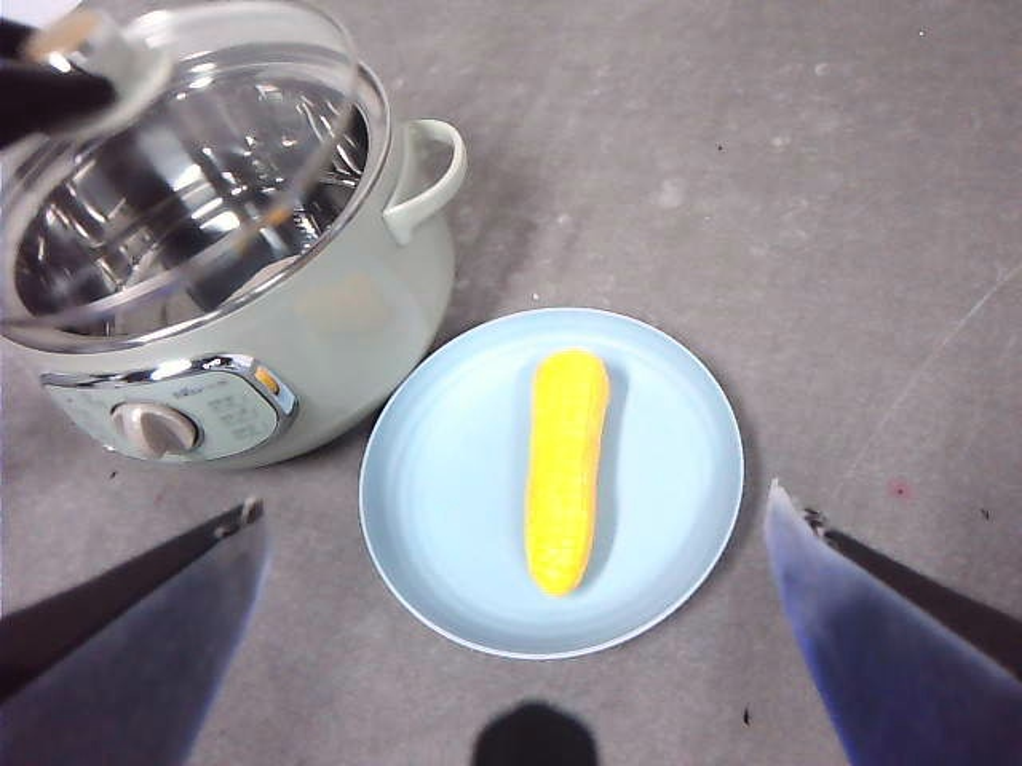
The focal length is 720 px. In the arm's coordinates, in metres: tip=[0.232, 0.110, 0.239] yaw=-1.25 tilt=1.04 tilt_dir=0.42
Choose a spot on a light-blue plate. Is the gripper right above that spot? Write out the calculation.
Light-blue plate: at (444, 463)
Where the gripper would land: (606, 764)
Error right in the image ≈ -0.081 m
Error up in the image ≈ 0.151 m
Image right, in the arm's axes = (cos(yaw), sin(yaw)) = (cos(-1.25), sin(-1.25)) = (0.315, -0.949)
Image up, in the arm's axes = (-sin(yaw), cos(yaw)) = (0.949, 0.315)
Move = error right * image right + error up * image up = -0.081 * (0.315, -0.949) + 0.151 * (0.949, 0.315) = (0.118, 0.124) m
Goal = tip + move = (0.232, 0.110) + (0.118, 0.124) = (0.350, 0.234) m
Distance to move = sqrt(0.118^2 + 0.124^2) = 0.171 m
Lined up (within 0.02 m)? 0.171 >= 0.02, so no
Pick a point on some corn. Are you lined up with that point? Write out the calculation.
Corn: at (569, 383)
Where the gripper would land: (606, 764)
Error right in the image ≈ -0.006 m
Error up in the image ≈ 0.169 m
Image right, in the arm's axes = (cos(yaw), sin(yaw)) = (cos(-1.25), sin(-1.25)) = (0.315, -0.949)
Image up, in the arm's axes = (-sin(yaw), cos(yaw)) = (0.949, 0.315)
Move = error right * image right + error up * image up = -0.006 * (0.315, -0.949) + 0.169 * (0.949, 0.315) = (0.158, 0.059) m
Goal = tip + move = (0.232, 0.110) + (0.158, 0.059) = (0.390, 0.169) m
Distance to move = sqrt(0.158^2 + 0.059^2) = 0.169 m
Lined up (within 0.02 m)? 0.169 >= 0.02, so no
